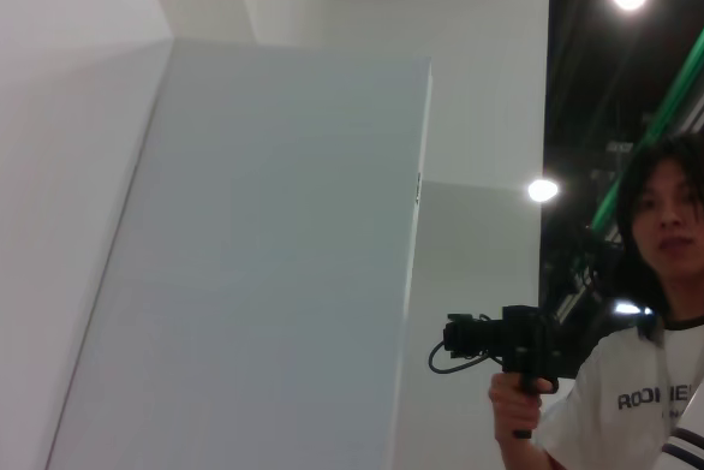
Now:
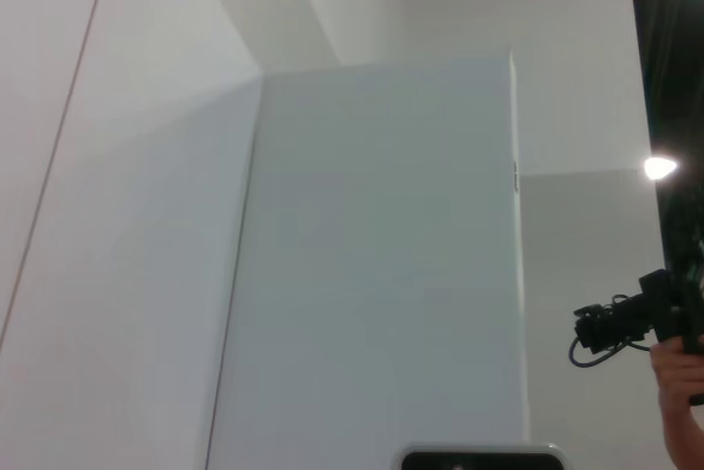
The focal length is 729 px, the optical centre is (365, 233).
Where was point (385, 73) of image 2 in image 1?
[302, 61]
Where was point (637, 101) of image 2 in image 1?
[536, 126]
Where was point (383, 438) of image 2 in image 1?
[246, 434]
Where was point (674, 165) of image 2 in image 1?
[558, 189]
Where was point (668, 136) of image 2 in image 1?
[558, 161]
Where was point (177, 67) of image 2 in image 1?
[80, 16]
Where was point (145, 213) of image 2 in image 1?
[22, 168]
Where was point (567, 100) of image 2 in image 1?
[473, 113]
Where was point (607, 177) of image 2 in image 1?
[498, 194]
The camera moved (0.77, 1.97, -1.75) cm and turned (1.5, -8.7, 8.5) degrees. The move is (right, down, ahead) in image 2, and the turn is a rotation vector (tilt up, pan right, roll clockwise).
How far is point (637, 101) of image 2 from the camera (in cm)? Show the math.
In image 1: (536, 126)
Lens distortion: small
Without the rotation = (536, 126) rotated by (-1.5, 8.7, -8.5) degrees = (639, 107)
Shift in y = 107 − 101 = 6 px, too small to triangulate
Estimated depth ≈ 210.5 cm
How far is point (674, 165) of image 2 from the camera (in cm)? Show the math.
In image 1: (558, 189)
Lens distortion: small
Without the rotation = (558, 189) rotated by (-1.5, 8.7, -8.5) degrees = (674, 168)
Shift in y = 168 − 165 = 3 px, too small to triangulate
Estimated depth ≈ 408.3 cm
